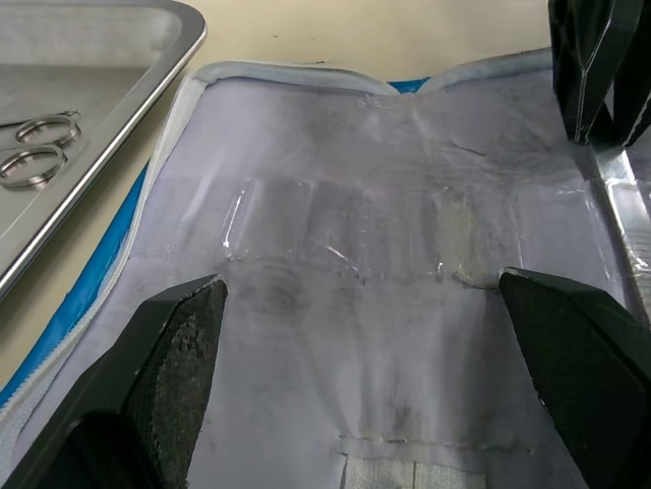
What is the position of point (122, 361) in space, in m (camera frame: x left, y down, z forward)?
(0.031, 0.018, 0.061)

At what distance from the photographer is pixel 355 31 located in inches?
7.94

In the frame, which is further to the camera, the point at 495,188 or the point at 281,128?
the point at 281,128

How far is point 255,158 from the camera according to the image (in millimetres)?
138

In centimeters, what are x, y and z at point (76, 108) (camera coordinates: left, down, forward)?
(11.9, -6.5, 18.9)

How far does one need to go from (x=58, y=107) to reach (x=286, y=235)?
6.04 inches

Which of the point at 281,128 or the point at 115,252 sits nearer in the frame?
the point at 115,252

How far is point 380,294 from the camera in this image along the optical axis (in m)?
0.10

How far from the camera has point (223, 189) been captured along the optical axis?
130 mm

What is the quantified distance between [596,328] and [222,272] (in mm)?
87

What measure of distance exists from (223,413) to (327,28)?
0.19m

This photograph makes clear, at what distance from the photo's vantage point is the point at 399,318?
99 millimetres

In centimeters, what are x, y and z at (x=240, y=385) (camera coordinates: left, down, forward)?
(1.9, 3.3, 9.2)

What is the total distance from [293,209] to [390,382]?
5.8cm

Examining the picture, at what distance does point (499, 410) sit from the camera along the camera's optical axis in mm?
85

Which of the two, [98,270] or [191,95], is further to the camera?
[191,95]

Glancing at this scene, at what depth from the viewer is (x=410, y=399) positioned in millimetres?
87

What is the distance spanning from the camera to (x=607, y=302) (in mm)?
71

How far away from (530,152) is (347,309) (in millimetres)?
81

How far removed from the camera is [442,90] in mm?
154

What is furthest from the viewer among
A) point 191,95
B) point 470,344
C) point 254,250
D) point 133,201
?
point 191,95

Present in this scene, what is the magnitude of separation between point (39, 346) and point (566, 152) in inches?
6.47

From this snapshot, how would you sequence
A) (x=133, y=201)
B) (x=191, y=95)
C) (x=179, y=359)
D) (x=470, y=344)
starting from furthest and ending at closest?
(x=191, y=95), (x=133, y=201), (x=470, y=344), (x=179, y=359)
